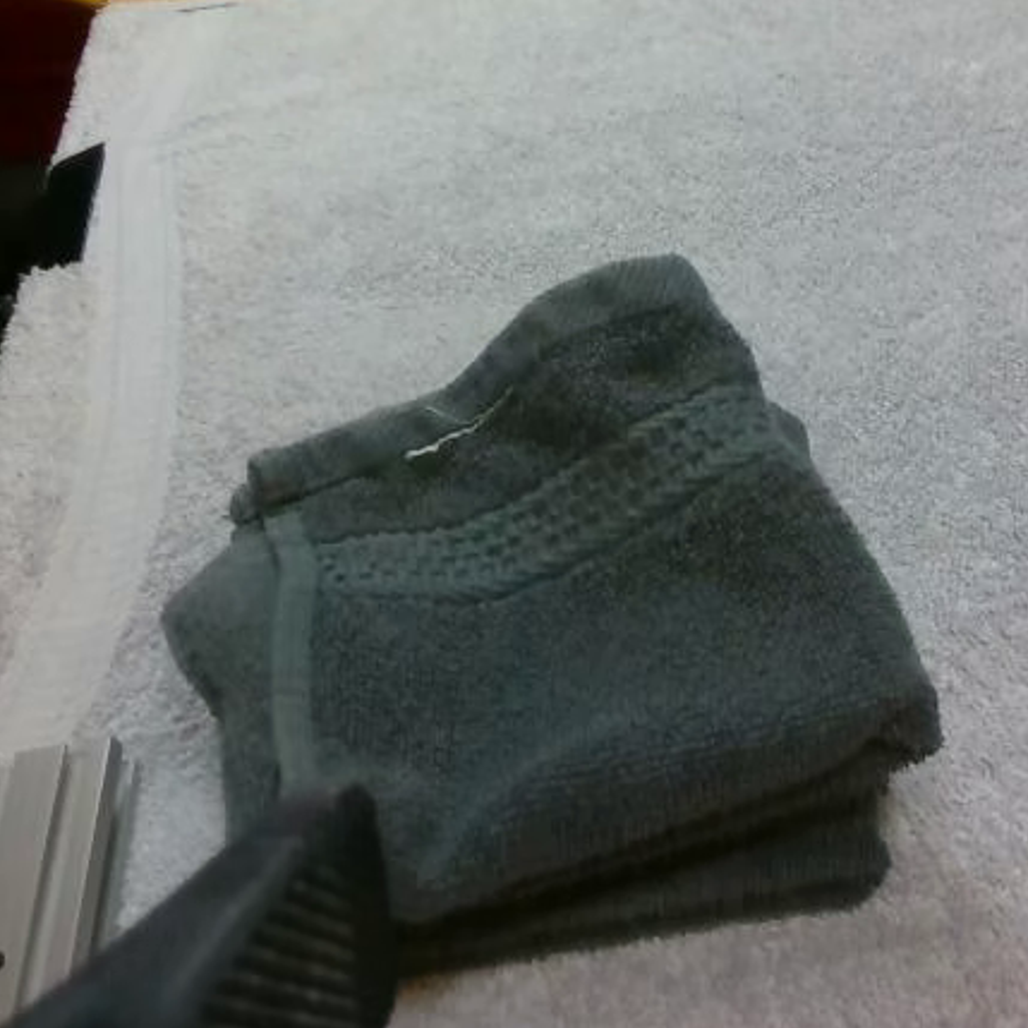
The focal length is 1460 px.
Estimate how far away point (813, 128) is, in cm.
52.7
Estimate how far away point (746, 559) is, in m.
0.327
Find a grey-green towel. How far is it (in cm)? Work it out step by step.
Location: (559, 602)
Opposite edges: (398, 406), (679, 924)
Size in the image = sqrt((679 - 398)^2 + (924 - 406)^2) = 589 px
Physical size: about 15.0 cm
Distance = focal length * physical size / size in the image = 1460 * 15.0 / 589 = 37.2 cm
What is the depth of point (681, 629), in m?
0.324
